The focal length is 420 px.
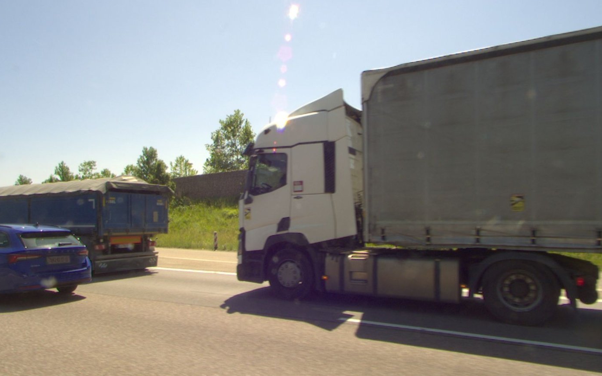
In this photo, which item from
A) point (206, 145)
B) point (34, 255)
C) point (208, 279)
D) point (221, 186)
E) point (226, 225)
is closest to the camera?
point (34, 255)

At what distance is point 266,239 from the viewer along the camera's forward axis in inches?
328

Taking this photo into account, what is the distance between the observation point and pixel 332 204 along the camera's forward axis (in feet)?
25.6

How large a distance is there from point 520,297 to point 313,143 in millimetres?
4136

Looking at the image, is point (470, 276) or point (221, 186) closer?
point (470, 276)

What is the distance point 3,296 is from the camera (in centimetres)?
704

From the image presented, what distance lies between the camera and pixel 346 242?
27.2 ft

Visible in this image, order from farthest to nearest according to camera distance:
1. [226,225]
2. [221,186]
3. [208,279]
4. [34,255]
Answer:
[221,186], [226,225], [208,279], [34,255]

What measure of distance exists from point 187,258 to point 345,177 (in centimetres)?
1148

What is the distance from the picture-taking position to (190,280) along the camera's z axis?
10838mm

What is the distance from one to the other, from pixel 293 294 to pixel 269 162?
264 cm

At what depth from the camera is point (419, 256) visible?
7211 millimetres

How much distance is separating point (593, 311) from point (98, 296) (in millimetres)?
9120

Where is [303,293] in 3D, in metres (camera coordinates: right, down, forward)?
(0.04, 1.92, 7.96)

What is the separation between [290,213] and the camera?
26.7 feet

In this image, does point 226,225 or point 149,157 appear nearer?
point 226,225

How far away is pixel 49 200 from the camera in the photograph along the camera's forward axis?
1201cm

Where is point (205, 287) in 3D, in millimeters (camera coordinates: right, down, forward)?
(-2227, 2226, 9595)

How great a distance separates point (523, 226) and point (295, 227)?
12.1ft

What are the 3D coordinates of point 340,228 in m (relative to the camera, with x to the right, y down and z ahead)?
(0.69, 0.70, 7.65)

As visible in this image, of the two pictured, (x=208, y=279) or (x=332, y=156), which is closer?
(x=332, y=156)

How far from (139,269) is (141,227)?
1.71 m

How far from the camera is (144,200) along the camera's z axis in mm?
12284
